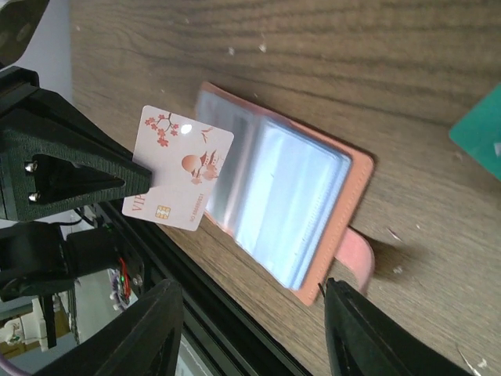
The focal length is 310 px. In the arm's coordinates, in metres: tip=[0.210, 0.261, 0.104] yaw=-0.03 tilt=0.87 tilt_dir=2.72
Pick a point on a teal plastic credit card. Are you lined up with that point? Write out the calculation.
Teal plastic credit card: pixel (477, 132)
Where the gripper would land if lowered straight down: (387, 237)
Offset right in the image ~ 0.034 m
Offset up in the image ~ 0.052 m
Image right, in the arm's axes = (cos(yaw), sin(yaw)) = (cos(-0.03), sin(-0.03)) = (1.000, -0.030)
Image up, in the arm's axes = (-sin(yaw), cos(yaw)) = (0.030, 1.000)
Move = offset right * image right + offset up * image up = 0.034 * (1.000, -0.030) + 0.052 * (0.030, 1.000) = (0.036, 0.051) m
Goal = tip + move = (0.210, 0.261) + (0.036, 0.051) = (0.246, 0.312) m
Length of the move = sqrt(0.036**2 + 0.051**2) = 0.062 m
Lined up (within 0.02 m)? 0.062 >= 0.02, so no
